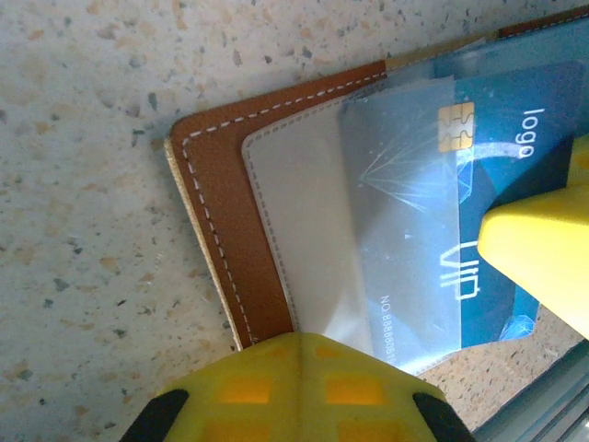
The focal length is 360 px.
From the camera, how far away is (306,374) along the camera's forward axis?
0.223ft

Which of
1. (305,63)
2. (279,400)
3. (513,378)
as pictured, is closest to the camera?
(279,400)

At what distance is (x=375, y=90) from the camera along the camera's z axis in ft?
0.277

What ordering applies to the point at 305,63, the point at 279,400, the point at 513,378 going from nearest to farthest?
the point at 279,400 < the point at 305,63 < the point at 513,378

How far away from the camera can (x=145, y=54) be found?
2.50 inches

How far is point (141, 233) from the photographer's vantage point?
0.070m

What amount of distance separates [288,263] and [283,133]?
3.0 centimetres

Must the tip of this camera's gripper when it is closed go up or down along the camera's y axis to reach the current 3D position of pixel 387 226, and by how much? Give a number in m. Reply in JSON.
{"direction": "up", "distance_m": 0.033}

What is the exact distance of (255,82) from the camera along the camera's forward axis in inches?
2.97

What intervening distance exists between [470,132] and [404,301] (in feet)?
0.161

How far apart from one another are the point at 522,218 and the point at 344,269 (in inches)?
1.74

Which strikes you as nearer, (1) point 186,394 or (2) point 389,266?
(1) point 186,394

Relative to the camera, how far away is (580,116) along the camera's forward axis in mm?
85

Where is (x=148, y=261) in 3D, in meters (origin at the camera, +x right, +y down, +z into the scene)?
(-0.030, 0.008, 0.072)

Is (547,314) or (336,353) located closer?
(336,353)

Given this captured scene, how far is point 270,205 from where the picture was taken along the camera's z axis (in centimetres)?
7.8

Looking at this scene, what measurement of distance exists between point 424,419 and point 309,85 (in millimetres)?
67

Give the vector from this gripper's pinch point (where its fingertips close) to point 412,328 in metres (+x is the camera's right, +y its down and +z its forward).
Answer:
(0.034, -0.002, 0.014)

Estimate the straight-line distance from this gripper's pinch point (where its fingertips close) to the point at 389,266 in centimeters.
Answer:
3.3

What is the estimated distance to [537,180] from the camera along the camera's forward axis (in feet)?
0.297

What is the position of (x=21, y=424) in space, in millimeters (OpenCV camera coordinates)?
(-51, 38, 67)

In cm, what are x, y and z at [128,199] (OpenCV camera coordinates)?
(-3.1, -0.4, 6.8)

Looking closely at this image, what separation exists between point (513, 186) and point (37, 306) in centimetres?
10.8

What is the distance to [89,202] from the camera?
2.53 inches

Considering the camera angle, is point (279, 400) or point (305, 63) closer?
point (279, 400)

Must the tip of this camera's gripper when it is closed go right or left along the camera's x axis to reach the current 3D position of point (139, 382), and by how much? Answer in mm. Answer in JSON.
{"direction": "left", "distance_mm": 35}
